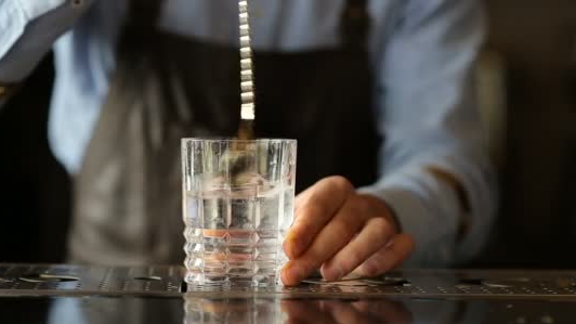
> Compute the depth of the glass rim at pixel column 237, row 140 in camera coordinates. (in feet) Format: JSON
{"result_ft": 3.3}
> Looking at this photo, is the point at column 432, row 141 or the point at column 319, row 206 farther from where the picture was taken? Format: JSON
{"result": "point at column 432, row 141"}
> Give me the range from the camera to the point at column 26, row 3. (in feet) Format: JSON
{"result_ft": 4.4}
> Is distance camera to the point at column 463, row 202 smaller than 9 ft? Format: JSON
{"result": true}
> How far apart are the glass rim at pixel column 237, row 140 and the point at column 432, row 141 in real space, point to point in feet? Format: JSON
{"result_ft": 1.8}
